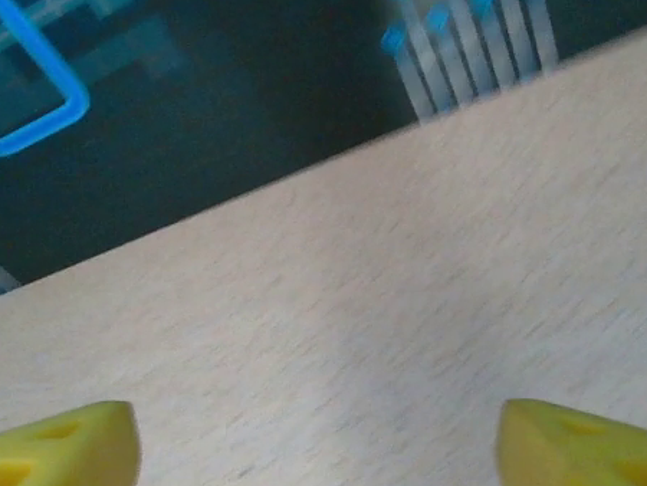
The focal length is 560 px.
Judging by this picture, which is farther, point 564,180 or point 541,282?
point 564,180

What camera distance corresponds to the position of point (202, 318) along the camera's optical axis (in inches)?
18.06

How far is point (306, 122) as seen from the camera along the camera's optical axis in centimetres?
50.4

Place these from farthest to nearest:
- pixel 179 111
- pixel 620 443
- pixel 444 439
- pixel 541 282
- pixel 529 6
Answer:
pixel 179 111 > pixel 529 6 > pixel 541 282 > pixel 444 439 > pixel 620 443

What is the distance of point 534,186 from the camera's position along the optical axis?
15.61 inches

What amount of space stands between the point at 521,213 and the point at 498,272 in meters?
0.05

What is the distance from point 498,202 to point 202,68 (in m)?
0.26

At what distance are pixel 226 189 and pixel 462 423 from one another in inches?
13.15

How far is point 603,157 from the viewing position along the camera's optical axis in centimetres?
38.5

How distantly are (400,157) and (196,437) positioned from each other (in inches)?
10.86

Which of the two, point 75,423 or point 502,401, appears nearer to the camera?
point 75,423

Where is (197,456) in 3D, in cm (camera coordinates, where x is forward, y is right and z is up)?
(36.9, -8.2, -13.9)

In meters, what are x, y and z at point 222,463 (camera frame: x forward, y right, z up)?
(0.357, -0.064, -0.138)

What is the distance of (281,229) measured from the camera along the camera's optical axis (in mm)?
493

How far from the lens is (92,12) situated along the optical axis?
434 millimetres

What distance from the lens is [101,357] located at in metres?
0.48

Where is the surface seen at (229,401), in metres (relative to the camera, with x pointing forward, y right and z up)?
(0.388, -0.065, -0.108)

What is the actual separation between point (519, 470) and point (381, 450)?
24.2 centimetres

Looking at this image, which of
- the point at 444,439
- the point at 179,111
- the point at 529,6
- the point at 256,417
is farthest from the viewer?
the point at 179,111

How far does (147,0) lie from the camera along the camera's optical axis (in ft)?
1.41

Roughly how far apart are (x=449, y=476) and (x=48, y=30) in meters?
0.44

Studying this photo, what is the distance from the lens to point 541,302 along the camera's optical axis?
333 millimetres

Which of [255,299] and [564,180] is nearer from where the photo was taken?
[564,180]
